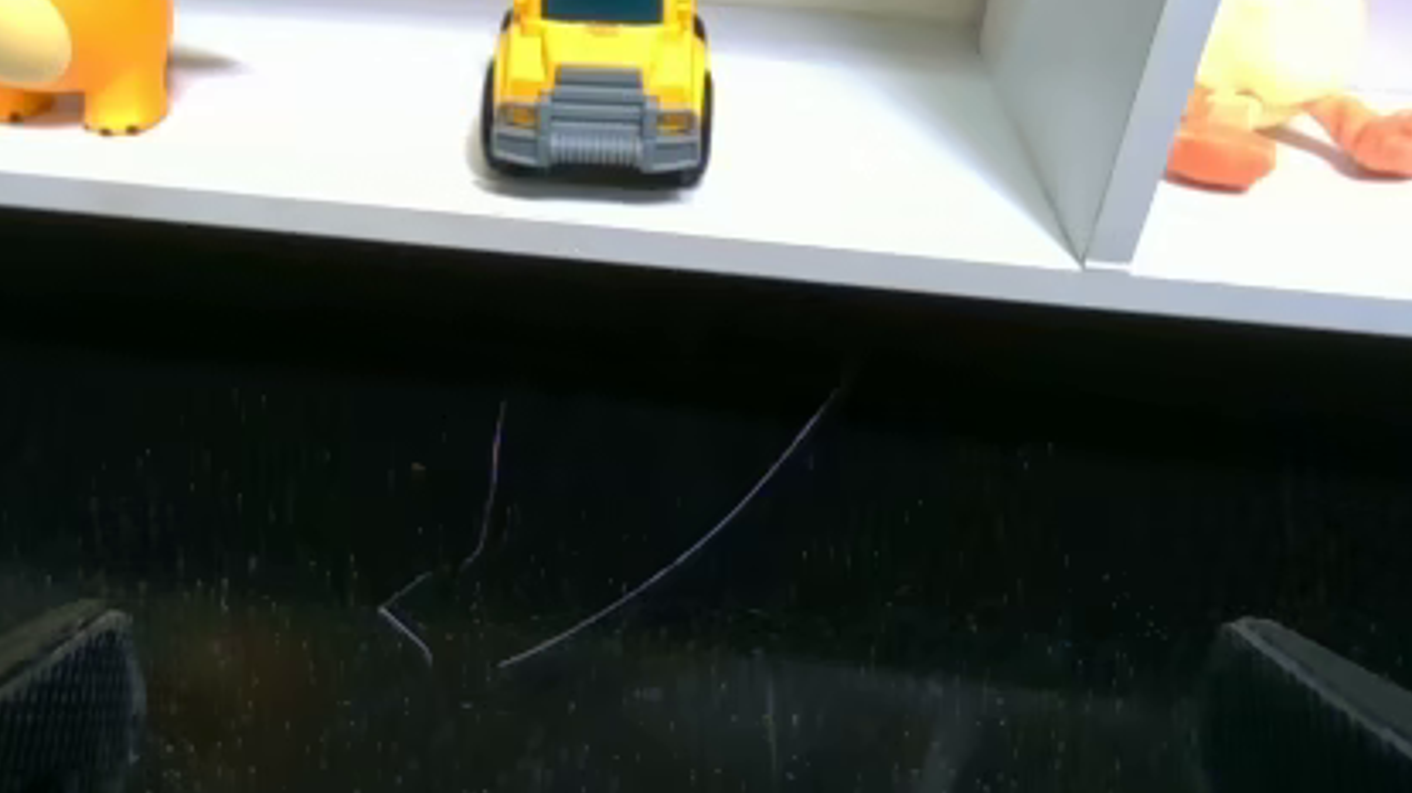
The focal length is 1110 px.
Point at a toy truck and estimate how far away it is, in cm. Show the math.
Position in the image: (597, 73)
Edges: (506, 17), (702, 32)
Size in pixels = √((702 − 506)² + (32 − 17)²) = 197 px
Physical size ≈ 5.3 cm
Distance = focal length × physical size / size in pixels = 1110 × 5.3 / 197 = 29.9 cm
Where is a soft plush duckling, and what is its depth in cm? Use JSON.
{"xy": [1284, 52], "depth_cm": 33.2}
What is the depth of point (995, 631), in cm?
30.6
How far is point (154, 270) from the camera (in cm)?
44.6
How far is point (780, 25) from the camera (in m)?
0.433
